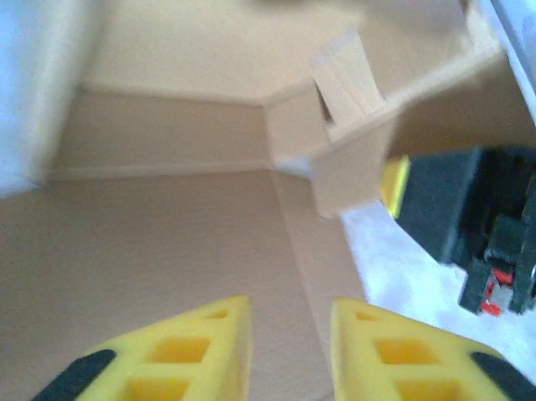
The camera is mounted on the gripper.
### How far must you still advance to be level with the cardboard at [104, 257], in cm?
Something like 8.8 cm.

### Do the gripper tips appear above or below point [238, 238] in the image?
The gripper tips appear below point [238, 238] in the image.

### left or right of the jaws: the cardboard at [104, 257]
I'd say left.

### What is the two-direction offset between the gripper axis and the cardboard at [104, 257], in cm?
Move the gripper 10.1 cm to the left and 5.1 cm down.

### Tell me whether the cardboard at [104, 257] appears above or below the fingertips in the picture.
The cardboard at [104, 257] appears above the fingertips in the picture.

